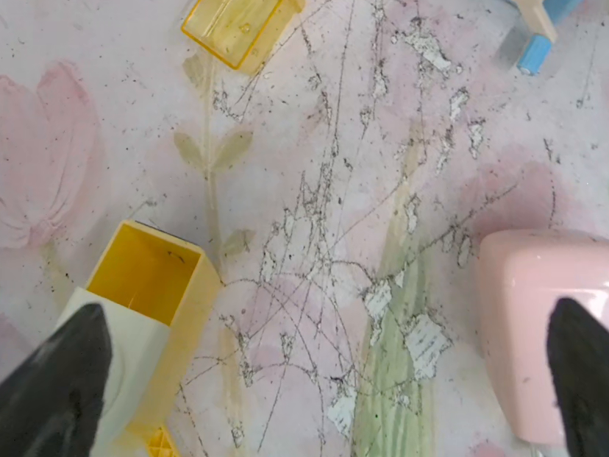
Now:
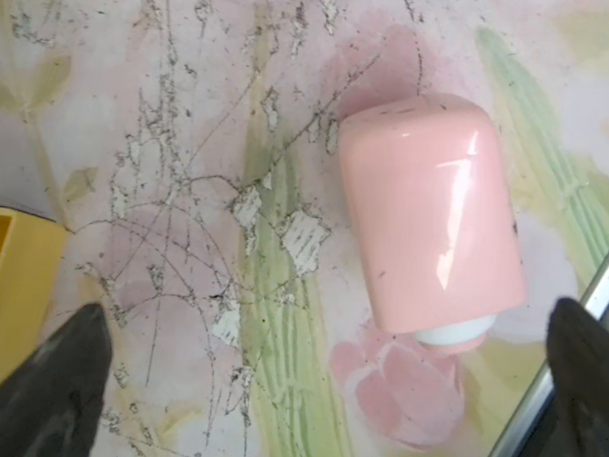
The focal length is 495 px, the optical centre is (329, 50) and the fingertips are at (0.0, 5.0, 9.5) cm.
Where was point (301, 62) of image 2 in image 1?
[445, 177]
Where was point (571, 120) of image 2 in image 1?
out of view
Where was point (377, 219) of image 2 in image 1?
[525, 326]
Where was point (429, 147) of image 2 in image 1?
[578, 271]
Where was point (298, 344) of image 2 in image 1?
[406, 450]
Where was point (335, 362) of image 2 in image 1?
out of view
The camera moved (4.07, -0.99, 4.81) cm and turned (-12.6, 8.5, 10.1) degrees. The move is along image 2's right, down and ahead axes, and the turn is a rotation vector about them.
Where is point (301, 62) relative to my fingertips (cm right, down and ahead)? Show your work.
Same point in image 1: (445, 177)
Lens distortion: small
Corrected for the turn = (445, 177) rotated by (12.6, -8.5, -10.1) degrees = (378, 49)
Shift in x = 378 - 301 = 77 px
Pixels from centre = 378 - 329 = 49 px
Depth = (focal length * move right - pixels from centre * move ahead) / shift = (495 * 4.07 - 49 * 4.81) / 77 = (2014.65 - 235.69) / 77 = 1778.96 / 77 = 23.1 cm
Right of the camera = (x - centre x) * depth / focal length = (301 - 329) * 23.1 / 495 = -1.3 cm
Down from the camera = (y - centre y) * depth / focal length = (62 - 50) * 23.1 / 495 = 0.6 cm
Offset = (right, down, depth) - fingertips = (-1.3, 0.6, 23.1) - (0.0, 5.0, 9.5) = (-1.3, -4.4, 13.6) cm
Is that point where the fingertips would close? no
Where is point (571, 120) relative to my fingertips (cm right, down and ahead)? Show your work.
Same point in image 1: out of view, so can't triangulate
Depth by eye ~ 23.6 cm
Right of the camera ~ 11.6 cm
Down from the camera ~ 3.1 cm
Offset = (right, down, depth) - fingertips = (11.6, 3.1, 23.6) - (0.0, 5.0, 9.5) = (11.6, -1.9, 14.1) cm
Is that point where the fingertips would close? no
